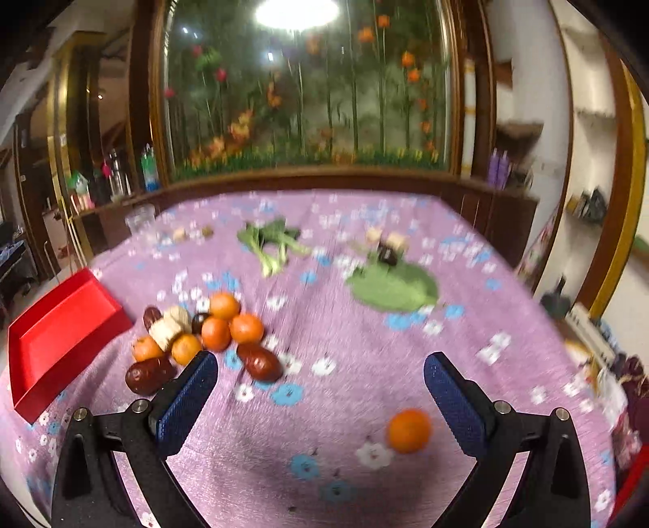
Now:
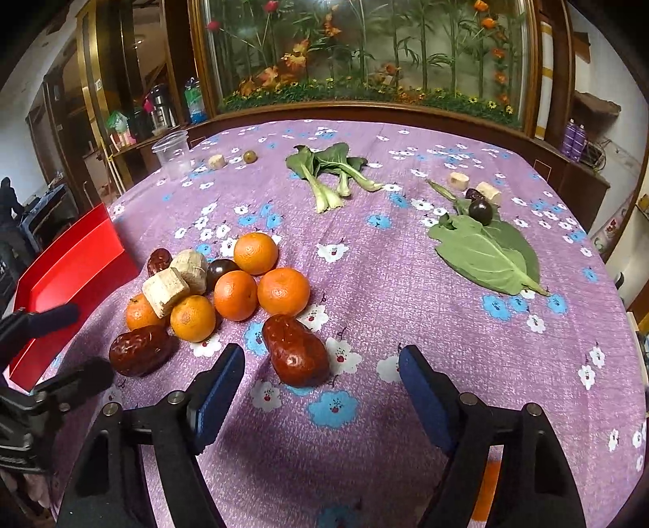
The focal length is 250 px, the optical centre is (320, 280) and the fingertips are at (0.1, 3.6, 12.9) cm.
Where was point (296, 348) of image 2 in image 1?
[258, 355]
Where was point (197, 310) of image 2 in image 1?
[191, 343]
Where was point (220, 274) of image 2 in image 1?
[202, 321]
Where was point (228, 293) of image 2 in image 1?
[211, 331]
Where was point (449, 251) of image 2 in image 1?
[360, 291]
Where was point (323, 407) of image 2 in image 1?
[280, 394]
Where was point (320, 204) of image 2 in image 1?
[265, 269]
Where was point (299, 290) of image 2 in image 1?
[257, 326]
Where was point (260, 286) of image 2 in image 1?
[231, 326]
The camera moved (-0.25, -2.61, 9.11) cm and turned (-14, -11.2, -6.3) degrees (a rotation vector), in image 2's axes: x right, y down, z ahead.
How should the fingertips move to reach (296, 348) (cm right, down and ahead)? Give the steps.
In image 1: (258, 355)
Lens distortion: small
Corrected for the turn = (258, 355) rotated by (14, 11.2, 6.3) degrees = (306, 286)
Shift in y = 286 - 348 = -62 px
Pixels from centre = 286 - 280 = 6 px
Depth = (focal length · move down - pixels from centre · move ahead) / shift = (250 · (-2.61) - 6 · 9.11) / (-62) = (-652.5 - 54.66) / (-62) = -707.16 / (-62) = 11.4 cm
Right of the camera = (x - centre x) · depth / focal length = (296 - 320) · 11.4 / 250 = -1.1 cm
Down from the camera = (y - centre y) · depth / focal length = (348 - 280) · 11.4 / 250 = 3.1 cm
Offset = (right, down, depth) - fingertips = (-1.1, 3.1, 11.4) - (0.1, 3.6, 12.9) = (-1.2, -0.5, -1.5) cm
If I closed now, would that point be between the fingertips? yes
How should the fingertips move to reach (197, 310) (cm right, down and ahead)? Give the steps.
In image 1: (191, 343)
Lens distortion: too large to triangulate
Estimated depth ≈ 14.7 cm
Right of the camera ≈ -8.0 cm
Down from the camera ≈ 2.0 cm
Offset = (right, down, depth) - fingertips = (-8.0, 2.0, 14.7) - (0.1, 3.6, 12.9) = (-8.1, -1.6, 1.8) cm
If I closed now, would that point be between the fingertips? no
